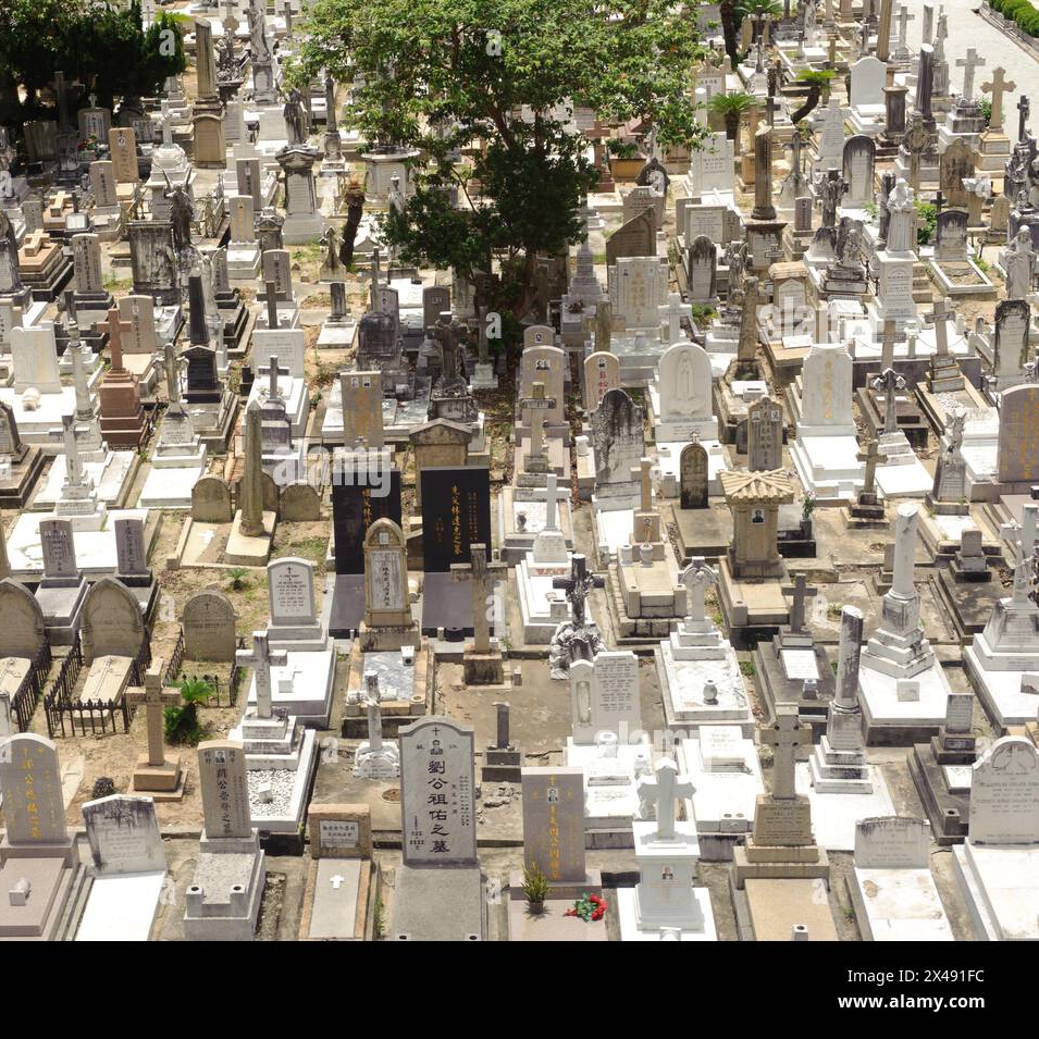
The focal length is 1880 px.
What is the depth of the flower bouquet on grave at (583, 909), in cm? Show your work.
Edges: (566, 909), (607, 909)
Real span: about 34.7 cm
Span in the image = 607 - 566 = 41 px
Distance from the camera = focal length * real span / span in the image = 1880 * 34.7 / 41 = 1591.1 cm
